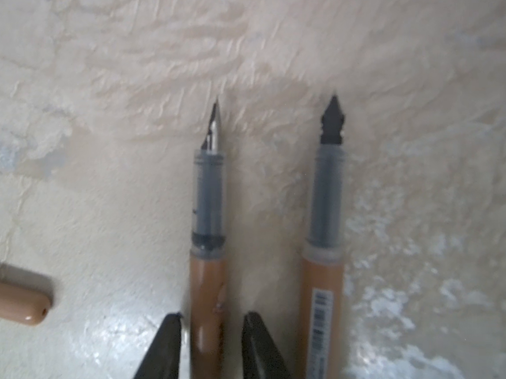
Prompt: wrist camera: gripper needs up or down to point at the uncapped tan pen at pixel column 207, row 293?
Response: up

